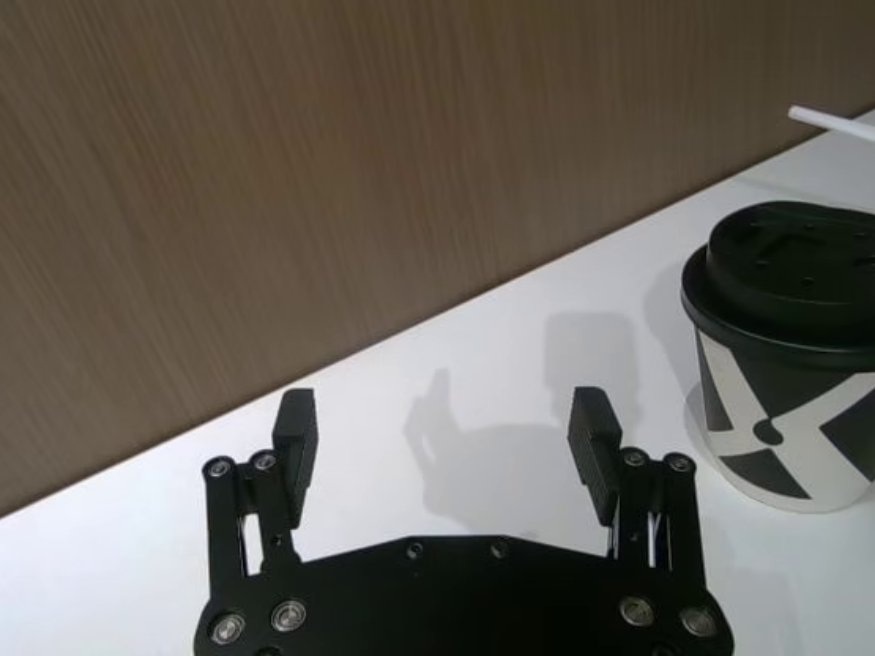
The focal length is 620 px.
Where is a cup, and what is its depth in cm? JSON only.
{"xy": [809, 355], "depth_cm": 20.0}
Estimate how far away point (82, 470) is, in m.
0.370
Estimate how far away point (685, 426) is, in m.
0.305
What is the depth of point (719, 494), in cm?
26.9
